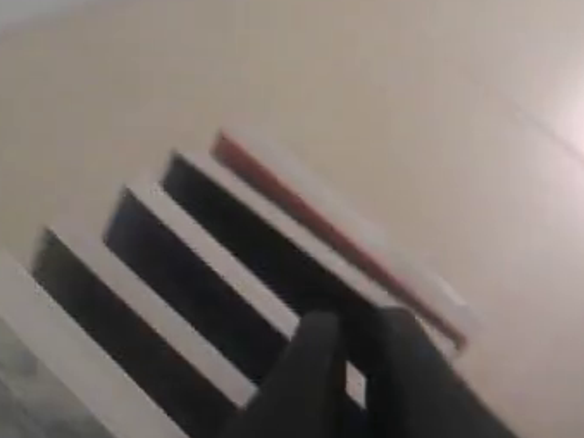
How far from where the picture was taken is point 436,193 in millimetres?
727

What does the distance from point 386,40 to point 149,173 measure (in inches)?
13.40

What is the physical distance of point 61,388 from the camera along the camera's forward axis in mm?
308

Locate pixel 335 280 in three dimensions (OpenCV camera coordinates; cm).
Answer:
(1.8, 2.5, 35.1)

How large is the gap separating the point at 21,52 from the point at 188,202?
375 millimetres

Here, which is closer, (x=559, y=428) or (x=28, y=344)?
(x=28, y=344)

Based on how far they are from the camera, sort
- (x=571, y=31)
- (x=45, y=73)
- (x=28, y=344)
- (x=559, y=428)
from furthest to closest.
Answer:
1. (x=571, y=31)
2. (x=45, y=73)
3. (x=559, y=428)
4. (x=28, y=344)

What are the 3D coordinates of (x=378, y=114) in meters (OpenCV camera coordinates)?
(0.080, -0.097, 0.780)

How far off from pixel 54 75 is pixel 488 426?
25.77 inches

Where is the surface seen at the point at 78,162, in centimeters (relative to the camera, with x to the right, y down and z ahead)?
(-15.5, -4.1, 63.4)

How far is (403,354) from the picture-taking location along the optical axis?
10.1cm

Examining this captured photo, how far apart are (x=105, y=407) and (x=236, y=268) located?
7.7cm

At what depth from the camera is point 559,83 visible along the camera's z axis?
3.019 ft

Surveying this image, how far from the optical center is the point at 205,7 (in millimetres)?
813

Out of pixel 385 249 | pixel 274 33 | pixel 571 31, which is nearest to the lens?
pixel 385 249

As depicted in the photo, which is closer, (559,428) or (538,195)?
(559,428)

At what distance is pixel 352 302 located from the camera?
1.144 ft

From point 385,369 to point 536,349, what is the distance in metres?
0.575

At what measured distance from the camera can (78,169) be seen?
0.630 m

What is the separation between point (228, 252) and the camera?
347 mm

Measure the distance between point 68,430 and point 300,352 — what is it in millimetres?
243

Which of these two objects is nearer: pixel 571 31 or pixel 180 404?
pixel 180 404

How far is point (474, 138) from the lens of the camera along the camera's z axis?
2.629 ft
